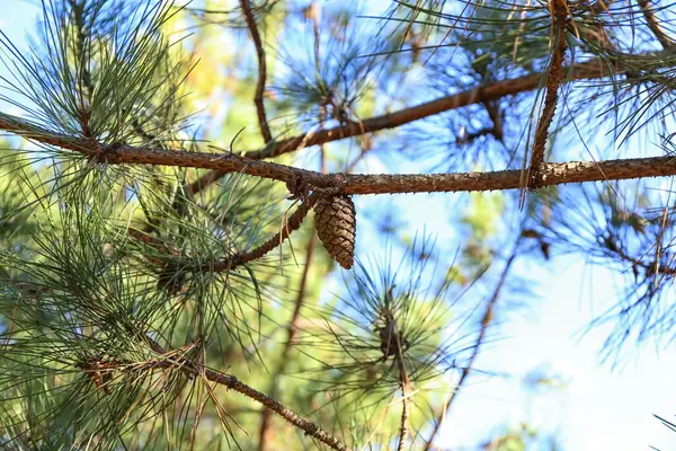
What does the pine cone at pixel <337, 228> measure lengthwise? Answer: 61 mm.
What does the pine cone at pixel <337, 228> measure across? Answer: 34 mm.
